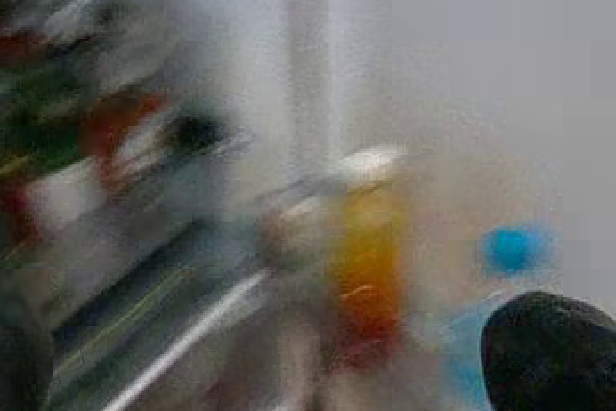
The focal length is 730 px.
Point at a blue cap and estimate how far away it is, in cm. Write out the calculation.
Location: (511, 251)
Opposite edges: (483, 250), (547, 250)
Span in pixels = 547 - 483 = 64 px
True span ≈ 3.3 cm
Depth = focal length * true span / span in pixels = 730 * 3.3 / 64 = 37.6 cm
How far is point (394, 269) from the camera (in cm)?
56.4
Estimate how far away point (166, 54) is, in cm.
79.3
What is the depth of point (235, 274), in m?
0.845
